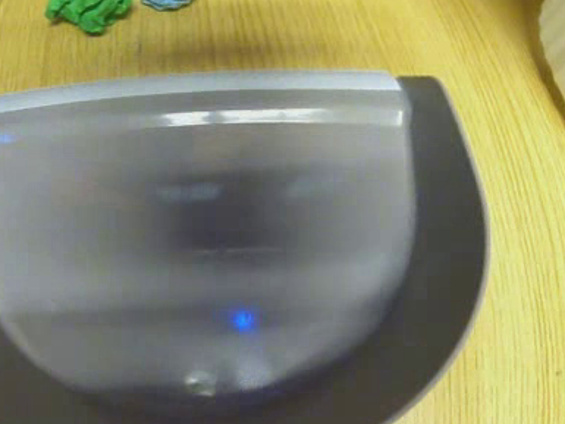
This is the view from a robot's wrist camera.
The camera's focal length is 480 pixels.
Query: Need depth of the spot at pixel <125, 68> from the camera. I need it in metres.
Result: 0.175
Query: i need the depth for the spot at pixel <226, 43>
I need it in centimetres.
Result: 18.6
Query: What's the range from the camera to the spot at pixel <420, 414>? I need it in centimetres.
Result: 14.9
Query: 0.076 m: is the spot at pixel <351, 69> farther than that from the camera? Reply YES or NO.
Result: YES
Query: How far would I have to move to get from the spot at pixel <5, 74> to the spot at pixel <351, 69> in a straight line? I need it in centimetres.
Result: 14.7
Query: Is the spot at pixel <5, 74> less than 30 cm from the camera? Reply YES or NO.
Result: YES
